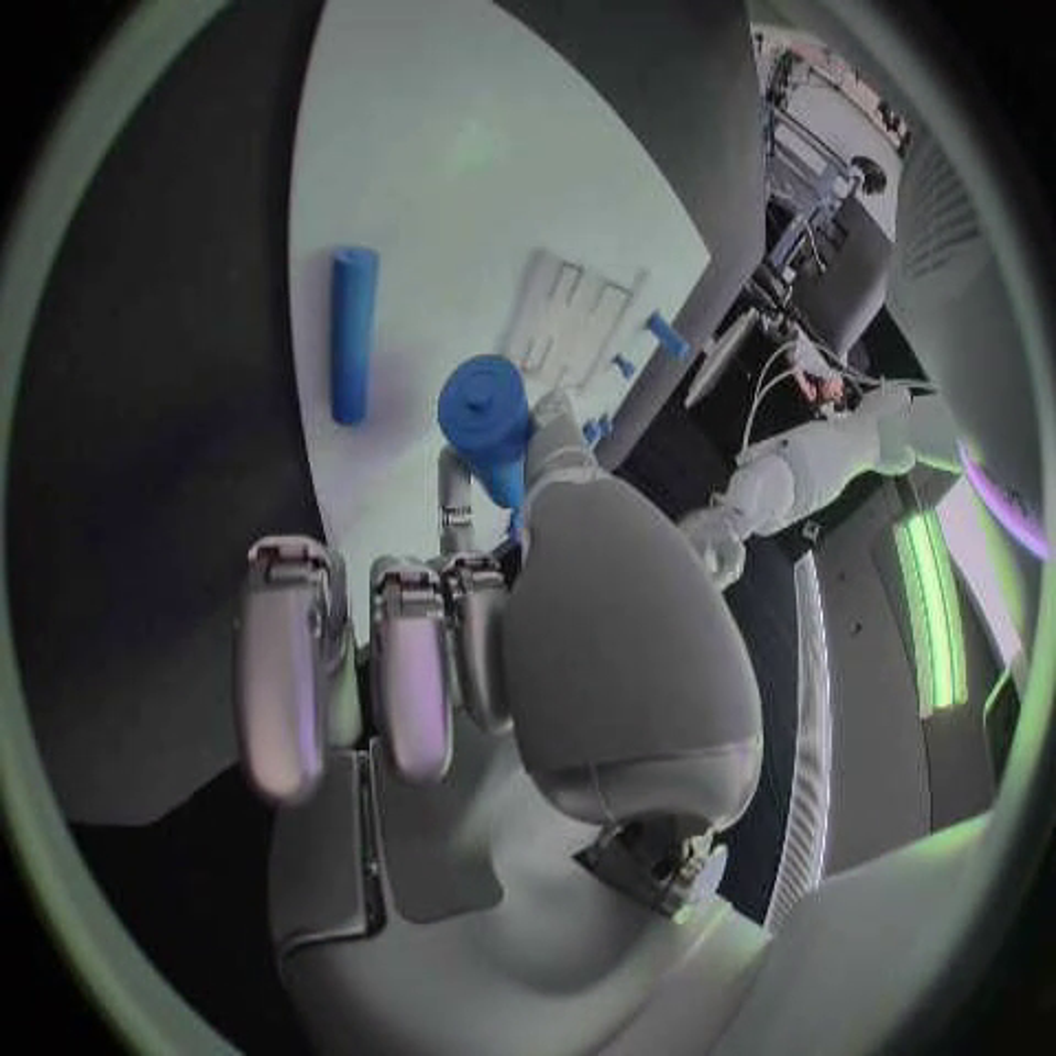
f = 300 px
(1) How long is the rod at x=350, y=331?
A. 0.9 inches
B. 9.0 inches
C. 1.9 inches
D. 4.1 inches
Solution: C. 1.9 inches
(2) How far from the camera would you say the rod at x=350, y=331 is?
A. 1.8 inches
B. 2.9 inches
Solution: B. 2.9 inches
